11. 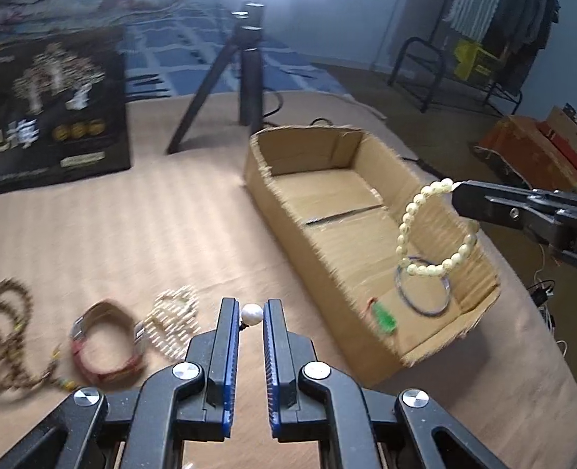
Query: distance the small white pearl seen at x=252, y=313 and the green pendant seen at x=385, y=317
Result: ~189 mm
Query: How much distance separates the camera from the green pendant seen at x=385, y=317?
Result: It's about 273 mm away.
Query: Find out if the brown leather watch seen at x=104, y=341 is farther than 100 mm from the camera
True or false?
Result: True
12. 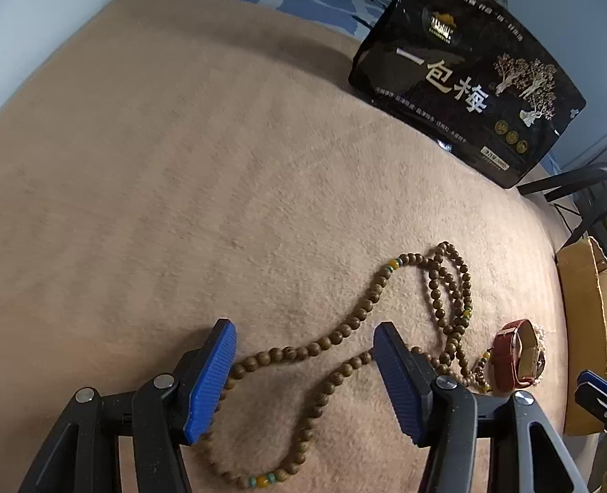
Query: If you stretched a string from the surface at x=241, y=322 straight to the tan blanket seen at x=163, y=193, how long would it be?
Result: ~79 mm
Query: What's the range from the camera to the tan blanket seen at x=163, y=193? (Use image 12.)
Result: 136 mm from the camera.
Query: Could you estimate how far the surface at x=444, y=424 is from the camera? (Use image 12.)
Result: Approximately 56 mm.
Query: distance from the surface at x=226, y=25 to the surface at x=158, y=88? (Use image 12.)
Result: The distance is about 129 mm.
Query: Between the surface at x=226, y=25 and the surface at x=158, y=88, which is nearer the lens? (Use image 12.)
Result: The surface at x=158, y=88 is closest.
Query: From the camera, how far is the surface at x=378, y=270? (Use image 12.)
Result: About 164 mm from the camera.
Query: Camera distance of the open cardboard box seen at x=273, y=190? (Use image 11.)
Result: Its depth is about 268 mm.
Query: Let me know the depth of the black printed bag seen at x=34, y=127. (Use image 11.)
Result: Estimated at 240 mm.
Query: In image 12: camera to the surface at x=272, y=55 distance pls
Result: Looks like 218 mm.
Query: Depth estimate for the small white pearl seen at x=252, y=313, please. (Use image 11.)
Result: It's 119 mm away.
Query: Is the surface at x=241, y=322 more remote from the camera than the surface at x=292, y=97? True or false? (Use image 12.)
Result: False
